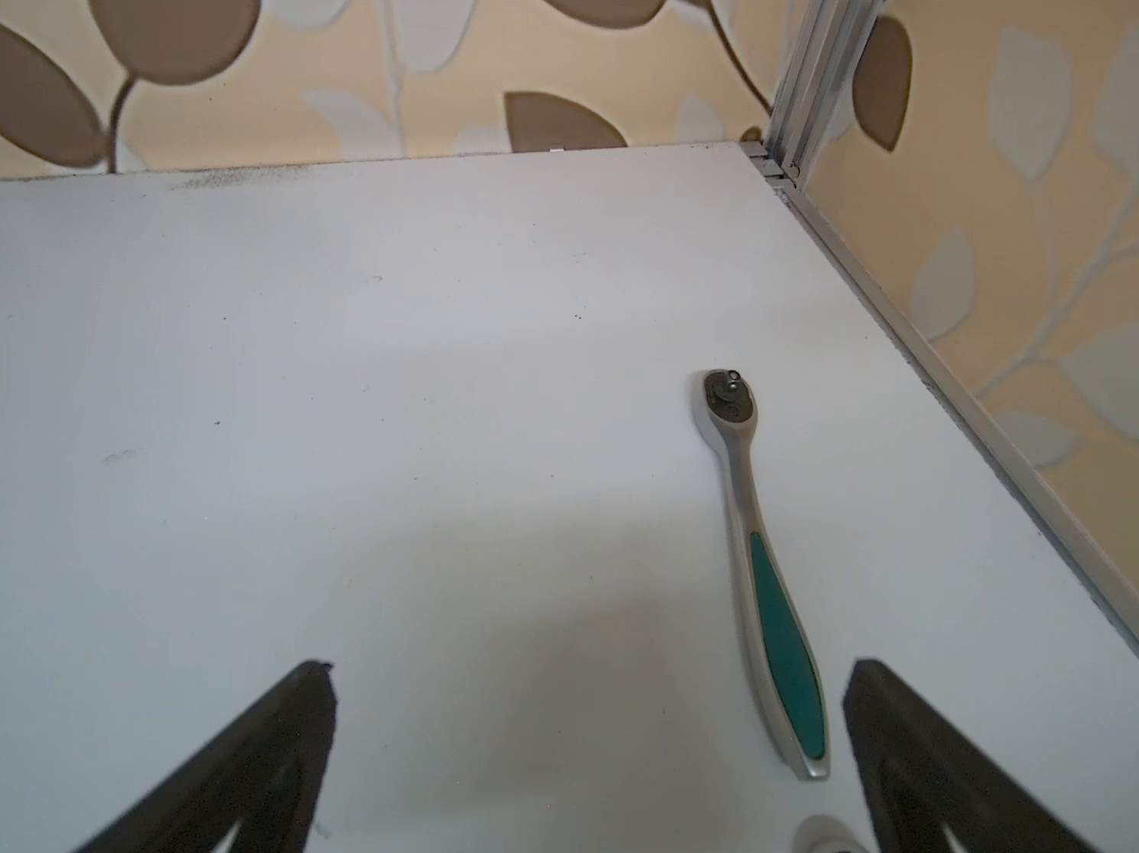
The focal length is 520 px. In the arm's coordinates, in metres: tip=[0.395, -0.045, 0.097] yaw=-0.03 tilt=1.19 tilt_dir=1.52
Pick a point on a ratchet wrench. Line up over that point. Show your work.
Ratchet wrench: pixel (756, 556)
Going straight down, the gripper lands at: (565, 787)
Offset right in the picture ≈ 0.080 m
Offset up in the picture ≈ 0.077 m
Picture right, in the arm's axes = (cos(yaw), sin(yaw)) = (cos(-0.03), sin(-0.03)) = (1.000, -0.030)
Picture up, in the arm's axes = (-sin(yaw), cos(yaw)) = (0.030, 1.000)
Move = offset right · picture right + offset up · picture up = 0.080 · (1.000, -0.030) + 0.077 · (0.030, 1.000) = (0.082, 0.075) m
Goal = tip + move = (0.395, -0.045) + (0.082, 0.075) = (0.477, 0.030) m
Length of the move = √(0.082² + 0.075²) = 0.111 m
Lined up before moving (within 0.02 m)? 0.111 ≥ 0.02, so no
